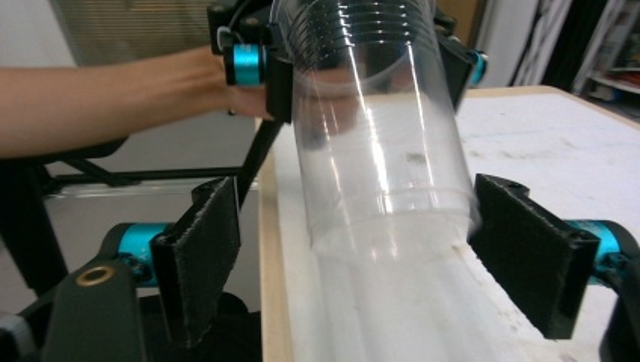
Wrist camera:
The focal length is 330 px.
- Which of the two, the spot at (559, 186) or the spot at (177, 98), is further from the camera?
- The spot at (559, 186)
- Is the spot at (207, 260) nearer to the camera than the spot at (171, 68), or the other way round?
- The spot at (207, 260)
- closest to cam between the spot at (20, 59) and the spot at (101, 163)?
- The spot at (101, 163)
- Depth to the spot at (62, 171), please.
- Roughly 141.4cm
